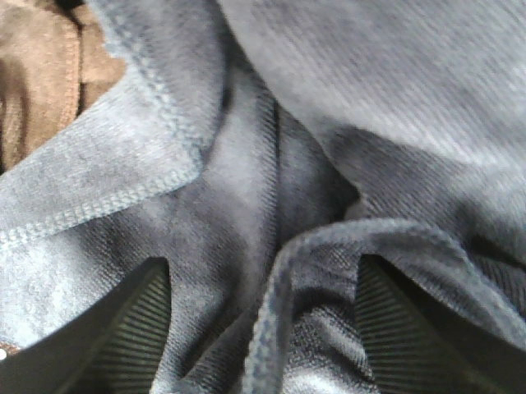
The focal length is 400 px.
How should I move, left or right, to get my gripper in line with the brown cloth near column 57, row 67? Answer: Left.
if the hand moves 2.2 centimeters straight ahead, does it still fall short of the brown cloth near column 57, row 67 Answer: Yep.
